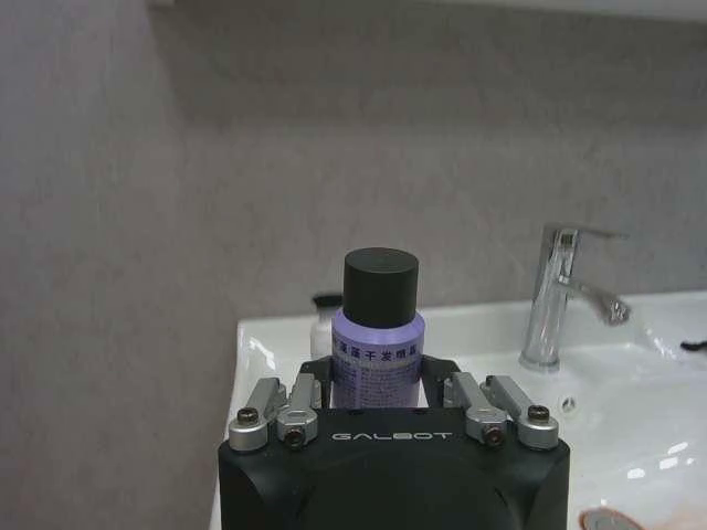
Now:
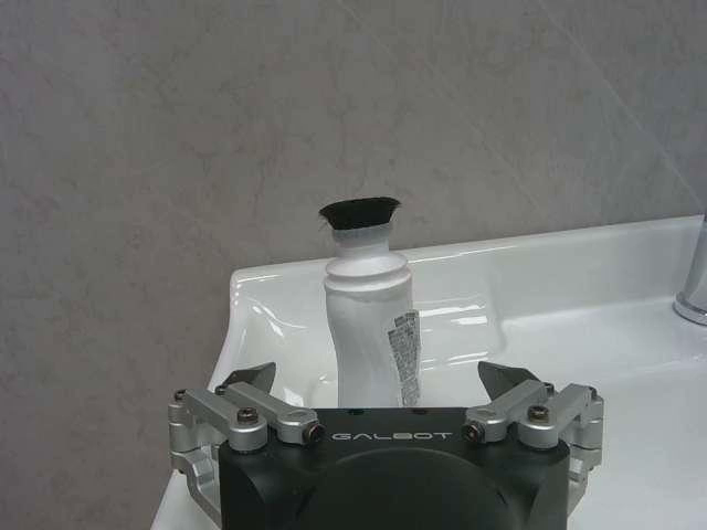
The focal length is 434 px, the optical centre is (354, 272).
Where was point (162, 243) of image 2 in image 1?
[192, 300]
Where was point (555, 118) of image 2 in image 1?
[449, 236]
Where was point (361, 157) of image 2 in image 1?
[328, 253]
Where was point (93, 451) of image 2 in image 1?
[116, 449]
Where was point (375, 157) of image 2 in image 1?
[337, 254]
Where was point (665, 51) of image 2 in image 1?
[513, 202]
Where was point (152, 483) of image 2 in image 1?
[157, 476]
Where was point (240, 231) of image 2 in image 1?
[245, 295]
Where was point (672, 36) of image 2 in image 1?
[516, 195]
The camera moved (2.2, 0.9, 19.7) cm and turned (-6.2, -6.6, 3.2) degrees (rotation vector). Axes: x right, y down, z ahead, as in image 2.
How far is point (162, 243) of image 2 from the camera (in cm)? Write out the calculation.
Same point in image 1: (192, 300)
Lens distortion: small
With the camera's turn undone = (192, 300) rotated by (6.2, 6.6, -3.2) degrees = (248, 260)
Parallax in x = 248 - 162 = 86 px
Pixels from centre = 248 - 354 = -106 px
Depth = (focal length · move right - pixels from centre · move ahead) / parallax = (434 · 2.2 - (-106) · 19.7) / 86 = (954.8 - (-2088.2)) / 86 = 3043 / 86 = 35.4 cm
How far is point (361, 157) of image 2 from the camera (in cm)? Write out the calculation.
Same point in image 1: (328, 253)
Lens distortion: small
With the camera's turn undone = (328, 253) rotated by (6.2, 6.6, -3.2) degrees = (376, 206)
Parallax in y = 206 - 157 = 49 px
Pixels from centre = 206 - 272 = -66 px
Depth = (focal length · move down - pixels from centre · move ahead) / parallax = (434 · 0.9 - (-66) · 19.7) / 49 = (390.6 - (-1300.2)) / 49 = 1690.8 / 49 = 34.5 cm
